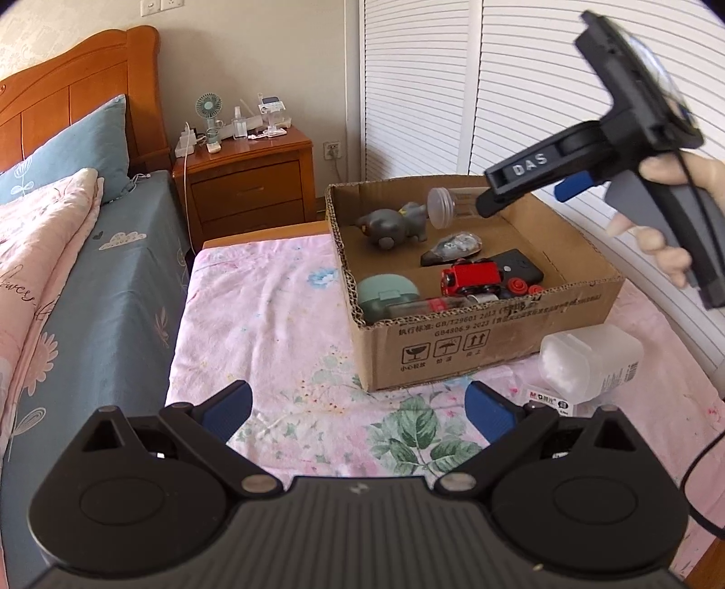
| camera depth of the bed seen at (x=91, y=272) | 54.7 cm. |
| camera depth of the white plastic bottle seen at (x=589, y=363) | 20.6 cm. |
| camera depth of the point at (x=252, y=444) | 22.6 cm. |
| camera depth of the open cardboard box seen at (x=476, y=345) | 24.4 cm. |
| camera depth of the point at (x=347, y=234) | 41.1 cm. |
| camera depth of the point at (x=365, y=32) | 107.2 cm. |
